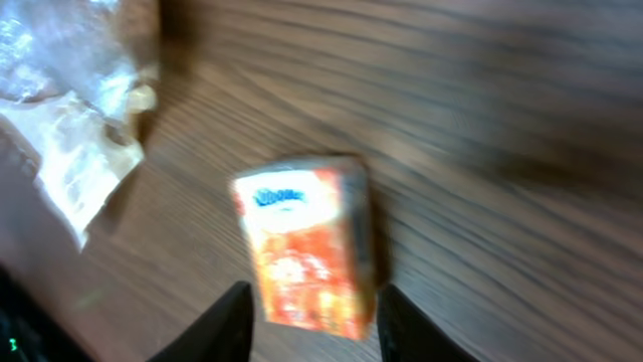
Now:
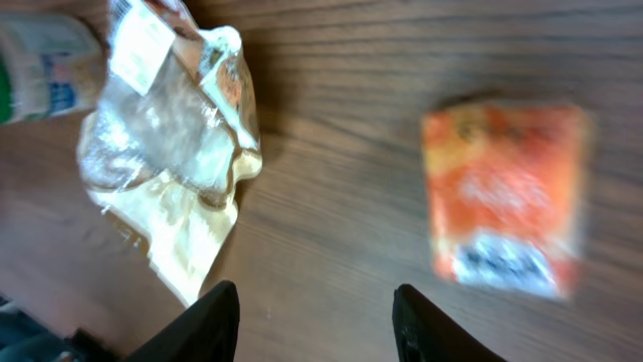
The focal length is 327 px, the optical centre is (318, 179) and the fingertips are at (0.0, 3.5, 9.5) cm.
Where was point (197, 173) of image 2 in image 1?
[99, 99]
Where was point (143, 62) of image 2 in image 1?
out of view
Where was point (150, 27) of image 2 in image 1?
out of view
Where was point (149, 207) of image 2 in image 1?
[45, 128]
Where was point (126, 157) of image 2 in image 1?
[30, 68]
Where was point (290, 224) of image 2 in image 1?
[188, 175]
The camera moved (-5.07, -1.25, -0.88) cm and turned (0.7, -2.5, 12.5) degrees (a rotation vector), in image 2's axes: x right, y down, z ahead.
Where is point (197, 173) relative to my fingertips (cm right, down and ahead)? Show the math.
Same point in image 1: (99, 99)
Lens distortion: small
Without the rotation = (99, 99) rotated by (-0.7, 2.5, -12.5) degrees = (108, 152)
Parallax in x = 108 - 197 = -89 px
Pixels from centre = 108 - 318 = -210 px
Depth = (focal length · move right - pixels from centre · move ahead) / parallax = (327 · (-5.07) - (-210) · (-0.88)) / (-89) = (-1657.89 - 184.8) / (-89) = -1842.69 / (-89) = 20.7 cm
Right of the camera = (x - centre x) · depth / focal length = (197 - 318) · 20.7 / 327 = -7.7 cm
Down from the camera = (y - centre y) · depth / focal length = (173 - 179) · 20.7 / 327 = -0.4 cm
Offset = (right, down, depth) - fingertips = (-7.7, -0.4, 20.7) - (0.0, 3.5, 9.5) = (-7.7, -3.9, 11.2) cm
Between the fingers? no
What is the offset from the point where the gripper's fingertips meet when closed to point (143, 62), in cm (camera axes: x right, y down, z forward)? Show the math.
Same point in image 1: out of view, so can't triangulate
Depth ≈ 17.3 cm
Right of the camera = (x - centre x) · depth / focal length = (143 - 318) · 17.3 / 327 = -9.3 cm
Down from the camera = (y - centre y) · depth / focal length = (62 - 179) · 17.3 / 327 = -6.2 cm
Offset = (right, down, depth) - fingertips = (-9.3, -6.2, 17.3) - (0.0, 3.5, 9.5) = (-9.3, -9.7, 7.8) cm
Between the fingers? no
